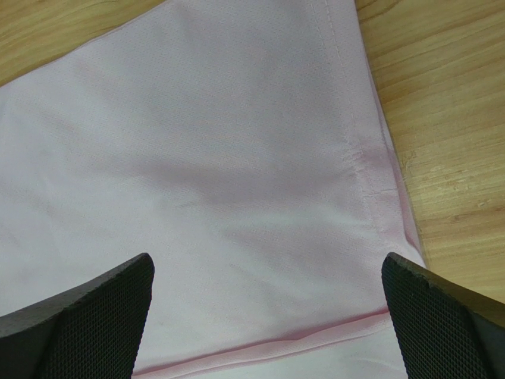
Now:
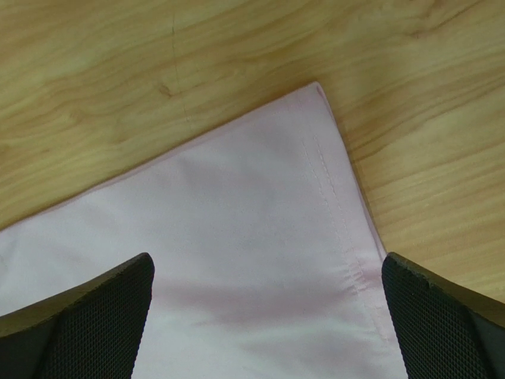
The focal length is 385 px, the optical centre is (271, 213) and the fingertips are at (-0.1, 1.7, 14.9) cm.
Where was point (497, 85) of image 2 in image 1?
out of view
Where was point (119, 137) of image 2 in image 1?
out of view
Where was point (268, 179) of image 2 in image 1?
[270, 37]
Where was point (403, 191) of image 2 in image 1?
[414, 59]
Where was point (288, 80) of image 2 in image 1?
out of view
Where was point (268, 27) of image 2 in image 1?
out of view
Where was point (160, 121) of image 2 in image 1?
out of view
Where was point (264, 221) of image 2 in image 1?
[263, 89]
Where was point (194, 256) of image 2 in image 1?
[187, 128]
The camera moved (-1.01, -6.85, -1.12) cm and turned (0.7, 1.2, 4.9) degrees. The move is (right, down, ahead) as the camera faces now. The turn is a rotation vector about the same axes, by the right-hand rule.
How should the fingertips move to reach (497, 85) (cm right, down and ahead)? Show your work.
In image 1: out of view, so can't triangulate
Depth by eye ≈ 17.7 cm
Right of the camera ≈ 10.6 cm
Down from the camera ≈ -5.9 cm
Offset = (right, down, depth) - fingertips = (10.6, -5.9, 17.7) - (-0.1, 1.7, 14.9) = (10.7, -7.6, 2.8) cm
Would the fingertips close on that exact spot? no
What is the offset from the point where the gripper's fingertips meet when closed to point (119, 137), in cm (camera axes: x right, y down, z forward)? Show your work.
In image 1: out of view, so can't triangulate
Depth by eye ≈ 21.0 cm
Right of the camera = (x - centre x) * depth / focal length = (119 - 271) * 21.0 / 385 = -8.3 cm
Down from the camera = (y - centre y) * depth / focal length = (137 - 213) * 21.0 / 385 = -4.1 cm
Offset = (right, down, depth) - fingertips = (-8.3, -4.1, 21.0) - (-0.1, 1.7, 14.9) = (-8.2, -5.8, 6.1) cm
Would the fingertips close on that exact spot? no
